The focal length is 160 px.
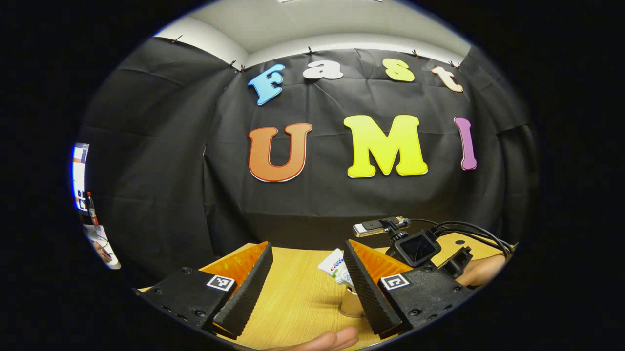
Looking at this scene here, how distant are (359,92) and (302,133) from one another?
373 millimetres

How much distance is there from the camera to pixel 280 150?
2.095 ft

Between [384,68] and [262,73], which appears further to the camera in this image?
[262,73]

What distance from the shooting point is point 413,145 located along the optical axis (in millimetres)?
550

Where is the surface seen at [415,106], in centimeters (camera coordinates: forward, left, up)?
(56.6, -52.6, 40.3)

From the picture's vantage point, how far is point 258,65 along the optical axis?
29.94 inches

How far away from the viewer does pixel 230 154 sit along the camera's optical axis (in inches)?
24.90

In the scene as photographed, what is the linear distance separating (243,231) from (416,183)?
0.777 m

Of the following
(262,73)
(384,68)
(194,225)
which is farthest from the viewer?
(262,73)

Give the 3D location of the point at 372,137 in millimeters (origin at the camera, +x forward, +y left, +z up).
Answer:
(587, -257, 190)

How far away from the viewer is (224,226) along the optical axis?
59.6 cm

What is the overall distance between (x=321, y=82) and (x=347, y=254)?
2.773ft

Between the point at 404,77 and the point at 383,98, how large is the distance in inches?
11.72

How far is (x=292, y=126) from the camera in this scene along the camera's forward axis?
2.128ft

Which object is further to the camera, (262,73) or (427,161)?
(262,73)

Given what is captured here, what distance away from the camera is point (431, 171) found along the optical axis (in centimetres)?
52.5

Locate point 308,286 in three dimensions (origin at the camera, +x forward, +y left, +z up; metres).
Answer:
(0.306, 0.004, -0.316)

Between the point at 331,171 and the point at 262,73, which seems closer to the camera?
the point at 331,171

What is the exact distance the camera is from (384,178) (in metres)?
0.563

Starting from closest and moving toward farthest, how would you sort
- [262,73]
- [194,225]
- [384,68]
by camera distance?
[194,225] → [384,68] → [262,73]

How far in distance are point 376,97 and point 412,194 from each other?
52.7cm

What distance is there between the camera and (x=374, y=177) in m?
0.570

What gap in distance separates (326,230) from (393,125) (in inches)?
22.76
